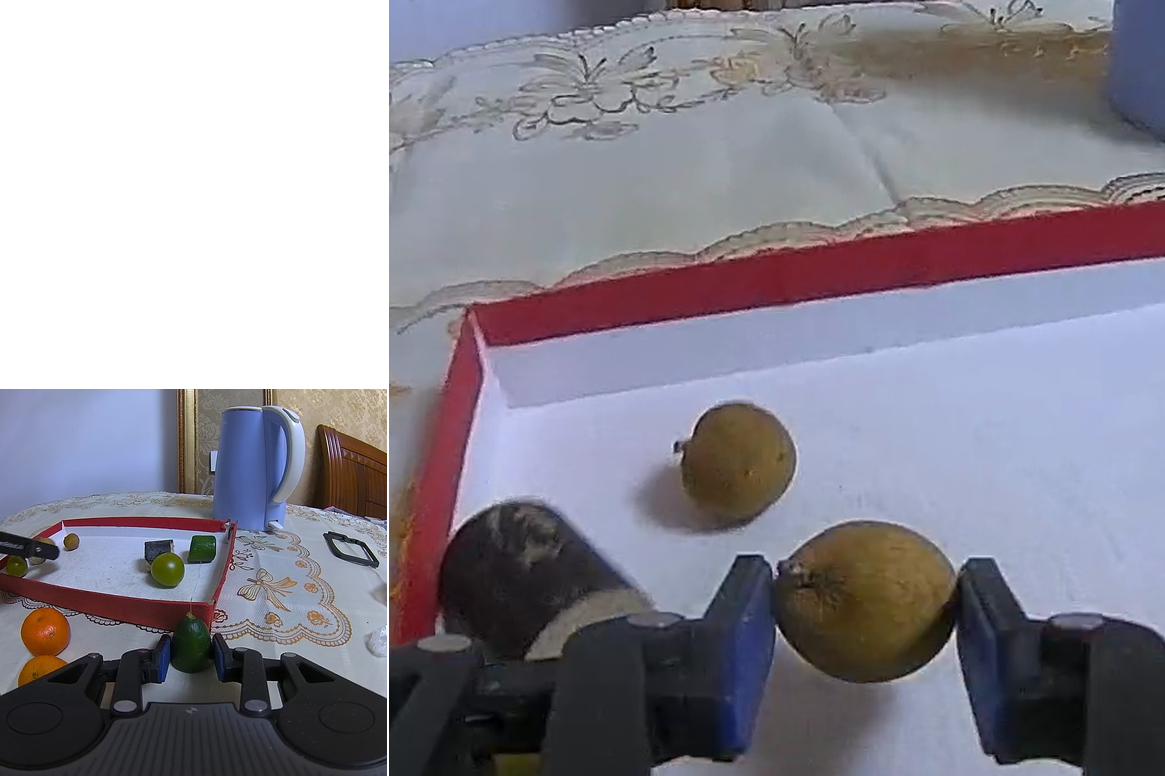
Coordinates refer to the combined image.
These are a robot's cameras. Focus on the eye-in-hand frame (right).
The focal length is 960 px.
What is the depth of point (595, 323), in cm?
25.7
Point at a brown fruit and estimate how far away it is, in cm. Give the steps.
Location: (865, 616)
Edge pixels: (852, 683), (873, 520)
Size in the image = sqrt((873 - 852)**2 + (683 - 520)**2) = 164 px
Physical size ~ 2.6 cm
Distance = focal length * physical size / size in the image = 960 * 2.6 / 164 = 15.2 cm
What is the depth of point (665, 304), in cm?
26.0
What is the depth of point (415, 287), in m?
0.322
